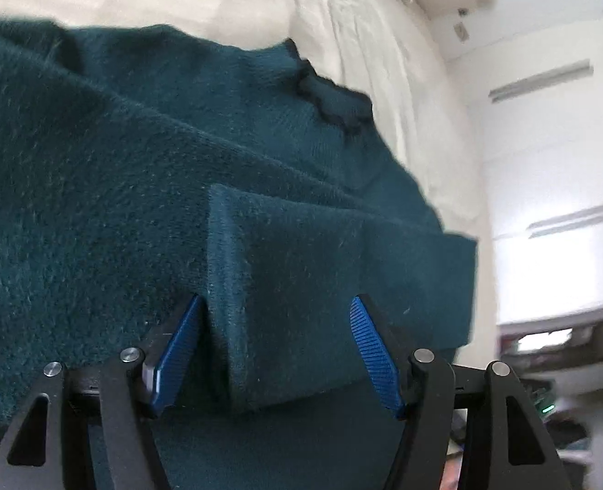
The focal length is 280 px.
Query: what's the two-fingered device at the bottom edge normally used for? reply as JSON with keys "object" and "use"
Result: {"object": "gripper", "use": "grasping and holding objects"}
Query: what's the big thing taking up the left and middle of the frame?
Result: A dark teal garment
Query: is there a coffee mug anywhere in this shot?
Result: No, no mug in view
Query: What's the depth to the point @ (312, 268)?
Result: approximately 5.6 in
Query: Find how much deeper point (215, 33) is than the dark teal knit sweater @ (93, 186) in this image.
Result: approximately 2.2 in
